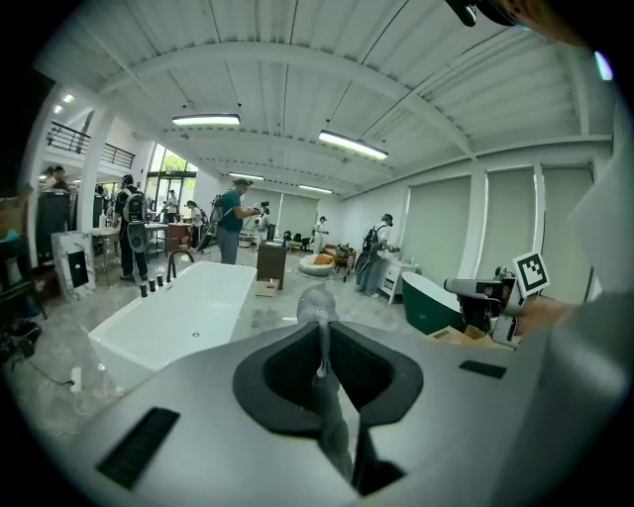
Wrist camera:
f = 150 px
Q: Find out if the surface at <287, 152> is farther than 8 m from the camera
a. No b. Yes
A: a
Q: What's the distance between the surface at <234, 230> and the surface at <398, 264>?
a. 2.9 m b. 6.6 m c. 4.4 m
A: a
Q: Depth reading at the surface at <212, 132>?
a. 4.5 m b. 2.3 m c. 8.8 m d. 17.3 m
A: b
Q: how far away is the surface at <448, 256> from the camera in this shot
a. 2.3 m b. 4.1 m c. 1.3 m
A: a
Q: Guess how far the surface at <398, 264> is from the lens.
a. 20.5 m b. 10.4 m c. 5.3 m d. 2.7 m
A: d
Q: how about the surface at <210, 189>, is it farther than 3 m from the camera
a. Yes b. No
A: a
Q: Estimate the camera's range to the surface at <234, 230>.
a. 4.2 m b. 2.0 m c. 0.5 m d. 1.0 m
A: b
